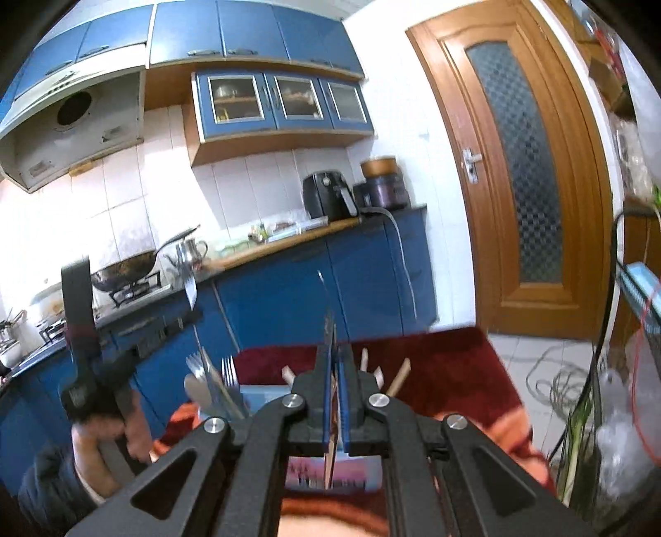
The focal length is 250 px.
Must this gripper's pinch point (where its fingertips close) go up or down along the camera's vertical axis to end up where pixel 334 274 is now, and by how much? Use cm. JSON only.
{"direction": "up", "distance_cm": 8.6}

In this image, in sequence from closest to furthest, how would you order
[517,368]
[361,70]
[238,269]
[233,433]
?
[233,433] < [238,269] < [517,368] < [361,70]

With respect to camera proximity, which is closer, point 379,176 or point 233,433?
point 233,433

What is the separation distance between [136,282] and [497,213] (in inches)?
64.35

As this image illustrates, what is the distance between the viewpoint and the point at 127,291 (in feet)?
2.42

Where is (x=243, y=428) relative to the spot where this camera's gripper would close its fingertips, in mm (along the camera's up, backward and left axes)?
(-10, 59, 30)

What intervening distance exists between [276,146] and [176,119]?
610 mm

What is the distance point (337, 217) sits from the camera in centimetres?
124.5

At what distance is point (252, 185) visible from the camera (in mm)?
1283

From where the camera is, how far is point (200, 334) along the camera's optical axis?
0.72 meters

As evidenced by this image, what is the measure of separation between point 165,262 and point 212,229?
11.70 inches

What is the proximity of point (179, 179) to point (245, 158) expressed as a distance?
1.292 ft

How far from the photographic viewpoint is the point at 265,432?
2.54 inches

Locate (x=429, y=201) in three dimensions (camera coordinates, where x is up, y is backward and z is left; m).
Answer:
(0.512, -1.378, -0.590)

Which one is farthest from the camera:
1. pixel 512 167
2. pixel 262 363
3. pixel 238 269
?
pixel 512 167

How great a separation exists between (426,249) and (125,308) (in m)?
1.52

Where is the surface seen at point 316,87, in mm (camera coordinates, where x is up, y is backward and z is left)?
(1140, -1117, 84)

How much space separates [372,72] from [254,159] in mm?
984

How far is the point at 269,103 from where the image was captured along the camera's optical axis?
97.0 centimetres

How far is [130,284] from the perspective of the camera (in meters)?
0.73

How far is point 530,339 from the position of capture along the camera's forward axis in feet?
3.55

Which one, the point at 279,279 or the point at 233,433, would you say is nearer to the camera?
the point at 233,433

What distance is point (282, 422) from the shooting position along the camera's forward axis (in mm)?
70

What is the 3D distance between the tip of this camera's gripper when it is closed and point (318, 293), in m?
0.87

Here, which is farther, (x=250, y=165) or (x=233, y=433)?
(x=250, y=165)

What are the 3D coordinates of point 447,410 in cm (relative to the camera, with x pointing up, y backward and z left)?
(-16.4, -28.1, -15.4)

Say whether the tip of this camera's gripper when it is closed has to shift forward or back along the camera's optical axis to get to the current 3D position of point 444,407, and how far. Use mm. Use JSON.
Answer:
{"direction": "forward", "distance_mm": 160}
